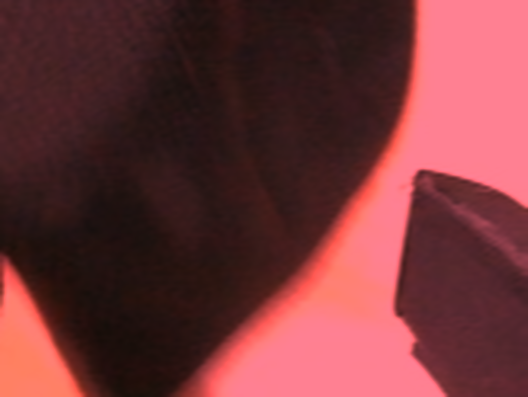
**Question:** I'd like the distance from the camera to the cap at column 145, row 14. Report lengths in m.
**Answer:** 0.10

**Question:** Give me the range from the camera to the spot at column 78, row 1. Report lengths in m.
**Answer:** 0.10

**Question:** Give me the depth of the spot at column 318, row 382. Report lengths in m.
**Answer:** 0.27

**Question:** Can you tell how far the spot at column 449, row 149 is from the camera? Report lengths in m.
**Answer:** 0.38

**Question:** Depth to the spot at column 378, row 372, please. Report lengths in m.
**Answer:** 0.28

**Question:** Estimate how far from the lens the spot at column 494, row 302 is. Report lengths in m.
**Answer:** 0.09

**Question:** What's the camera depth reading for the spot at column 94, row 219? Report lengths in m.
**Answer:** 0.11

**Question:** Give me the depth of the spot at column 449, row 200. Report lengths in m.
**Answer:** 0.10

